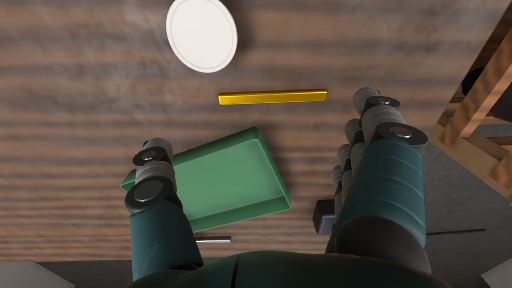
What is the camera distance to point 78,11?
0.266 m

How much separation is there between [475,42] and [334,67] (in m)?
0.222

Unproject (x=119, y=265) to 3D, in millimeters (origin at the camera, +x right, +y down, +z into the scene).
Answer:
(-1874, 1668, 2512)

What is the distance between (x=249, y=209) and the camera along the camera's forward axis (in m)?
0.516

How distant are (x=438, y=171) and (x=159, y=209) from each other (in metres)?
2.110

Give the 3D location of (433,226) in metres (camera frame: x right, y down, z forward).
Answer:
(1.942, 0.903, 2.002)

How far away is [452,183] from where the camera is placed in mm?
1594

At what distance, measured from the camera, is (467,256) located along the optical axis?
2.452m

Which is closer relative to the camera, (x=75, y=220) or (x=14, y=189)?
(x=14, y=189)

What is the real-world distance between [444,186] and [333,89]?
80.46 inches

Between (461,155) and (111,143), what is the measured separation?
97.8 cm

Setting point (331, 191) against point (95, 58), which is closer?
point (95, 58)

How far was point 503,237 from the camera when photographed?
2.160 meters

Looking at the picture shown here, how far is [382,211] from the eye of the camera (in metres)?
0.045

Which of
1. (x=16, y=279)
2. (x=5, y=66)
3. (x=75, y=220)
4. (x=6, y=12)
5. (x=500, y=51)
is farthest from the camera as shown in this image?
(x=16, y=279)

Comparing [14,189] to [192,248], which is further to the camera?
[14,189]

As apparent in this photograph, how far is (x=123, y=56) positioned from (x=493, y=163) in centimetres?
90.4

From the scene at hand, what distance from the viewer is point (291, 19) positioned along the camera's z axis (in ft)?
0.900

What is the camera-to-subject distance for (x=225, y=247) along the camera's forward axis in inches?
27.25

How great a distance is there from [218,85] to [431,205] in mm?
2394

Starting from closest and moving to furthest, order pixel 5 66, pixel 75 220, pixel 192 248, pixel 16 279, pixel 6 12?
pixel 192 248, pixel 6 12, pixel 5 66, pixel 75 220, pixel 16 279

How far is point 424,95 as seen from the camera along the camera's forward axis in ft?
1.137

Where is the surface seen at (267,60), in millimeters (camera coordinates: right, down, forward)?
(19, -140, 308)
